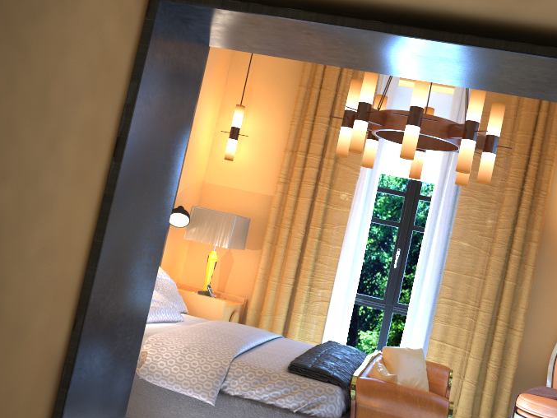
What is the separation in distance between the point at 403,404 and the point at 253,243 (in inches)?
119

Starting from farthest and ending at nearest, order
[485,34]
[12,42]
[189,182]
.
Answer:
[189,182] > [485,34] > [12,42]

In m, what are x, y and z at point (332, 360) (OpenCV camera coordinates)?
(0.36, 1.00, 4.82)

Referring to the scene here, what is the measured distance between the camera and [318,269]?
668 cm

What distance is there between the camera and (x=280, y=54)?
3.19 meters

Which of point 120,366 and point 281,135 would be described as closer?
point 120,366

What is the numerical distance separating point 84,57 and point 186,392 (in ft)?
8.24

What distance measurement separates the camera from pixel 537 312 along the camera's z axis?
20.8 ft

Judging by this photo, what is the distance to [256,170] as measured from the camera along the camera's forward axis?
23.1 feet

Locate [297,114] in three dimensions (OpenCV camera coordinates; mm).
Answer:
(178, -881, 6804)

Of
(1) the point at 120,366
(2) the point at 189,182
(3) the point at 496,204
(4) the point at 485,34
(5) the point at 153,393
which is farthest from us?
(2) the point at 189,182

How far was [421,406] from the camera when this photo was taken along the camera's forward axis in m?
4.24

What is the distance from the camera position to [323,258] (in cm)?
668

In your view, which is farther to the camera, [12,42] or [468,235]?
[468,235]

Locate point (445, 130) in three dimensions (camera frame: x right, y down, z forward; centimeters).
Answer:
(105, -50, 456)

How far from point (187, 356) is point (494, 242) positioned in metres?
3.11

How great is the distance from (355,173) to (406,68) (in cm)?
374

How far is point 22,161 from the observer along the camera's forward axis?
222 cm

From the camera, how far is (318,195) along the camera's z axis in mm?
6680

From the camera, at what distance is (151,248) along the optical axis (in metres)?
3.17

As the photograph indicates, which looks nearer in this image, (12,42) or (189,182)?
(12,42)

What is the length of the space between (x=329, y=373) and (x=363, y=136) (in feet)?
4.83

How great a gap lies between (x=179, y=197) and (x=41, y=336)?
4.19 metres
